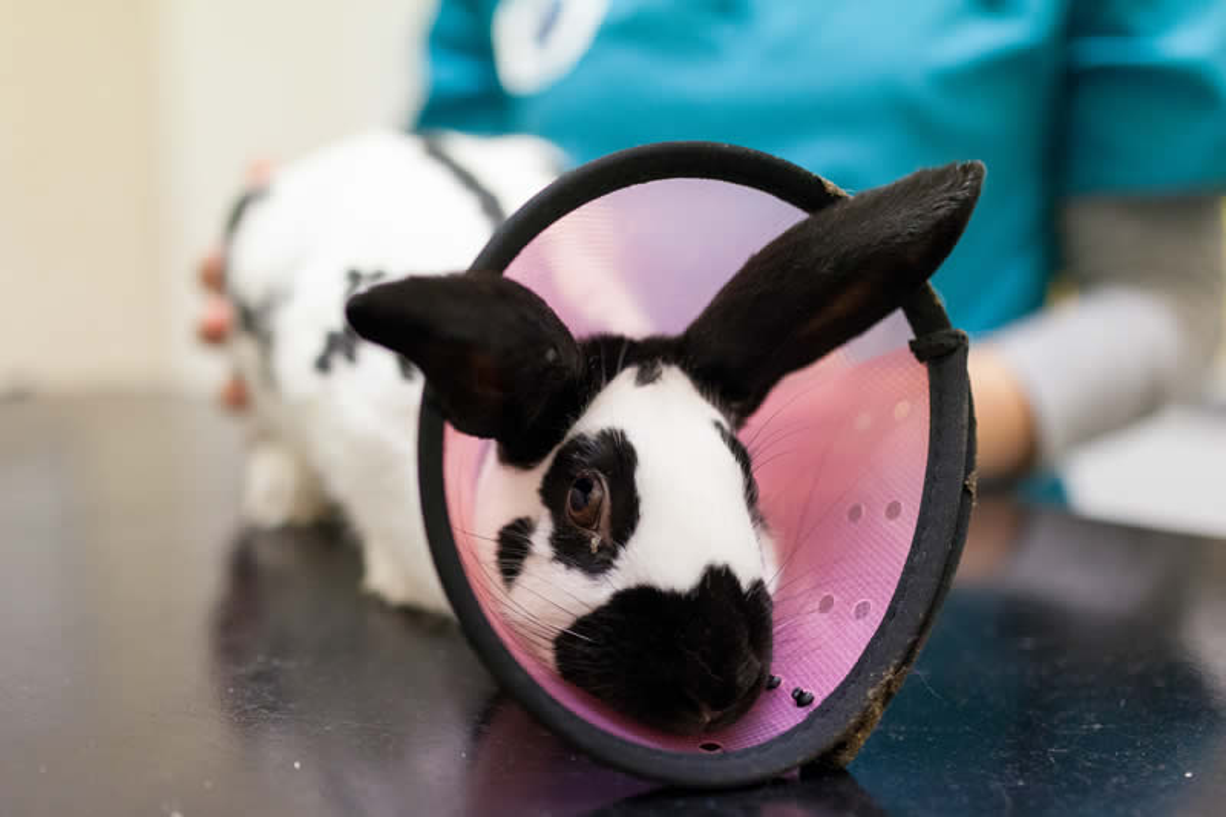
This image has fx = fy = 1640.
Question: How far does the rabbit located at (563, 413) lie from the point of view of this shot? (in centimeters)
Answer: 56.2 cm

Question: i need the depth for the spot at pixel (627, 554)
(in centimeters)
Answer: 52.5 cm

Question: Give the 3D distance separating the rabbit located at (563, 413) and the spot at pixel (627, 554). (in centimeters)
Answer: 6.2 cm

